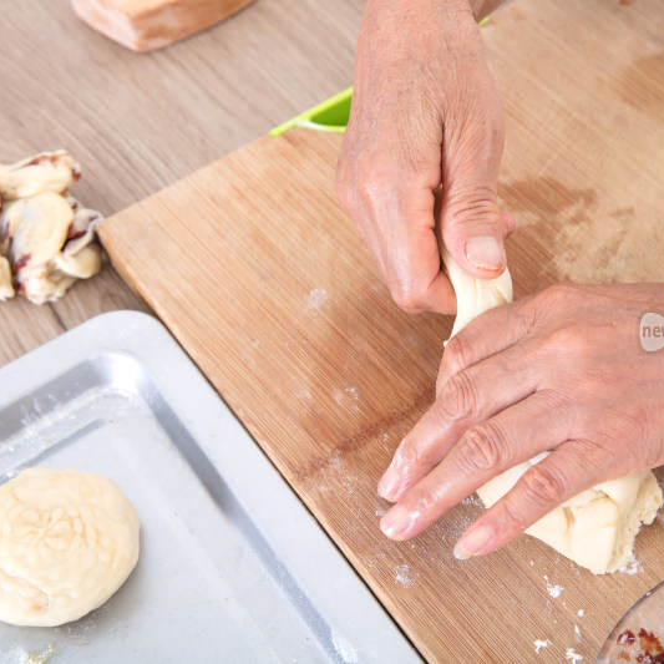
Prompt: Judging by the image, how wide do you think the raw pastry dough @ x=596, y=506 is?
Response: 2.7 inches.

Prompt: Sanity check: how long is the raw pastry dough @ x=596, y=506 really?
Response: 6.1 inches.

